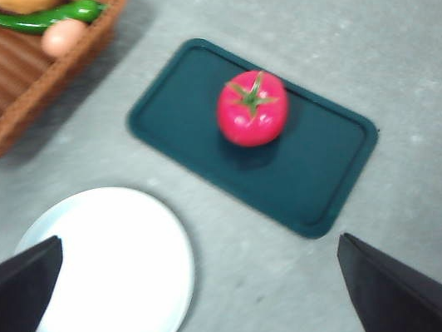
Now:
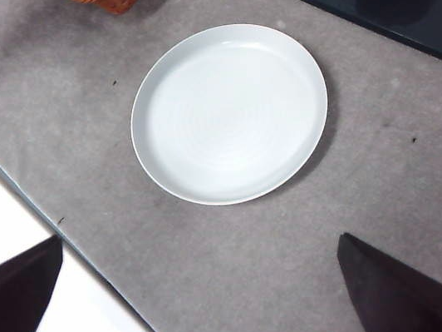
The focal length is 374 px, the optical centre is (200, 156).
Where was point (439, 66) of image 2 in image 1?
[276, 229]
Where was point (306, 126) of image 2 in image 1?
[175, 289]
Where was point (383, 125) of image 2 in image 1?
[236, 285]
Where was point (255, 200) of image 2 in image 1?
out of view
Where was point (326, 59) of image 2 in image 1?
[191, 220]
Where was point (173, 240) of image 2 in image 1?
out of view
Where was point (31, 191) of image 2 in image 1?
out of view
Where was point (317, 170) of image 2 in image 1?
out of view
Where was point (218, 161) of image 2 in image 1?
[97, 327]
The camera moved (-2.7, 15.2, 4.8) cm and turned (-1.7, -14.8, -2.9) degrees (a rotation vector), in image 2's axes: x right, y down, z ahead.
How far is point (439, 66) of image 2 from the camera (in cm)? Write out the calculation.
Same point in image 1: (276, 229)
Lens distortion: small
With the camera's turn undone = (276, 229) rotated by (1.7, 14.8, 2.9) degrees = (380, 230)
Disparity in y = 230 - 66 = 164 px
Pixels from centre = 230 - 156 = 74 px
Depth = (focal length * move down - pixels from centre * move ahead) / disparity = (374 * 15.2 - 74 * 4.8) / 164 = (5684.8 - 355.2) / 164 = 5329.6 / 164 = 32.5 cm
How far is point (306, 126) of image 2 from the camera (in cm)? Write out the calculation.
Same point in image 1: (175, 289)
Lens distortion: small
With the camera's turn undone = (175, 289) rotated by (1.7, 14.8, 2.9) degrees = (266, 279)
Disparity in y = 279 - 126 = 153 px
Pixels from centre = 279 - 156 = 123 px
Depth = (focal length * move down - pixels from centre * move ahead) / disparity = (374 * 15.2 - 123 * 4.8) / 153 = (5684.8 - 590.4) / 153 = 5094.4 / 153 = 33.3 cm
